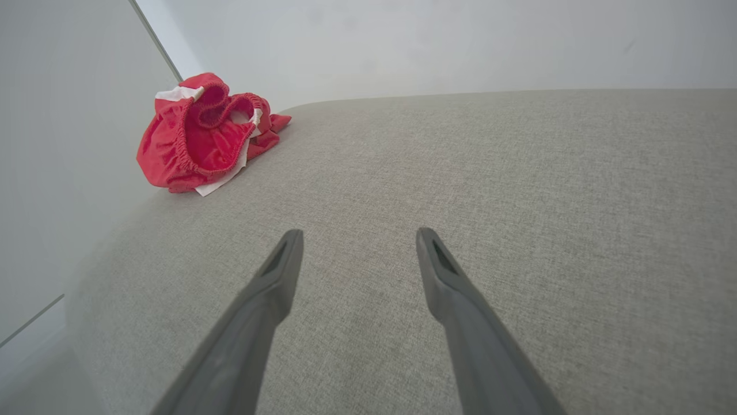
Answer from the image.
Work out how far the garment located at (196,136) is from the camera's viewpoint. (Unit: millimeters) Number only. 334
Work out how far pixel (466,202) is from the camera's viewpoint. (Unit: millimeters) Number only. 194
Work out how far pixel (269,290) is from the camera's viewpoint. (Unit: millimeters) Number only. 80
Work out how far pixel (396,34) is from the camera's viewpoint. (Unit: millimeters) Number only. 536
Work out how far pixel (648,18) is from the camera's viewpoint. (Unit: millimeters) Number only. 345
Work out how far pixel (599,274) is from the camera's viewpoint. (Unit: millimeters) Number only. 136
